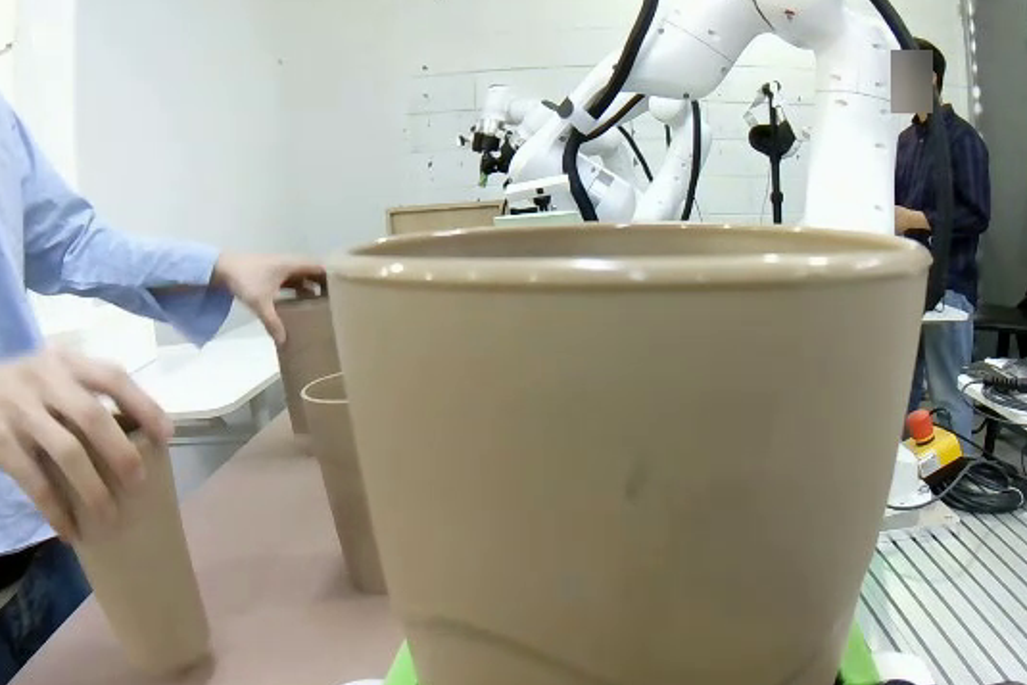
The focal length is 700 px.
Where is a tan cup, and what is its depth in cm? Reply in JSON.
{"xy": [329, 417], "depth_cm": 46.0}
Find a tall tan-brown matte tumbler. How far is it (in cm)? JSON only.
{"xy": [308, 354], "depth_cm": 75.9}
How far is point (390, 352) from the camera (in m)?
0.073
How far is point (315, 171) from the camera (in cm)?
327.5
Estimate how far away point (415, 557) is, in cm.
8.4
